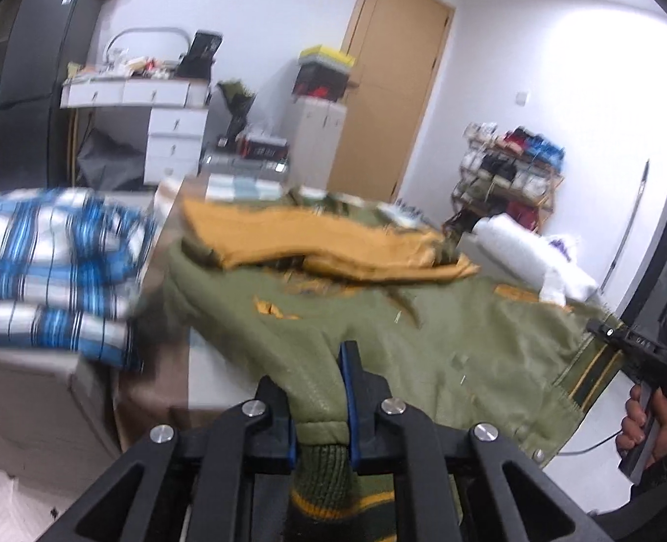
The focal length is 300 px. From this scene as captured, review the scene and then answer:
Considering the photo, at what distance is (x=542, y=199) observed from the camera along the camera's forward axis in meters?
1.27

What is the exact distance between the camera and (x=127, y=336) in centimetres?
18.8

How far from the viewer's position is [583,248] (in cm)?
120.5

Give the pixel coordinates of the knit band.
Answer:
[322, 504]

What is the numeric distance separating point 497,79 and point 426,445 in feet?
7.92

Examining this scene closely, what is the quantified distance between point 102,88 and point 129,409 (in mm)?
1741

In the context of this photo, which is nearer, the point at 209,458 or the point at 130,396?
the point at 209,458

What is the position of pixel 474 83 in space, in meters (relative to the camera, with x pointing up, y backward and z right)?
(1.435, -1.826, 1.091)

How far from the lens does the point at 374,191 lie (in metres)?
2.53

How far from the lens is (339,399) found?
90 millimetres

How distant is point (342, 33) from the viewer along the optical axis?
1.71 metres

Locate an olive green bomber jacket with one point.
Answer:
(420,333)

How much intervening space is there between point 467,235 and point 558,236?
1119 mm

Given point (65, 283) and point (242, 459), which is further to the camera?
point (65, 283)

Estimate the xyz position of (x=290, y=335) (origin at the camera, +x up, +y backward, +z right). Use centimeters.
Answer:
(-2.6, -12.0, -1.7)

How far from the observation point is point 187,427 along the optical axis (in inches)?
7.47

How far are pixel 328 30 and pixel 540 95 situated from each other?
59.21 inches

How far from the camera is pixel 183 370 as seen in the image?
0.21 meters

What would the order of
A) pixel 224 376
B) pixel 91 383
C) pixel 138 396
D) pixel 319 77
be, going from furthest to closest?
pixel 319 77
pixel 224 376
pixel 138 396
pixel 91 383
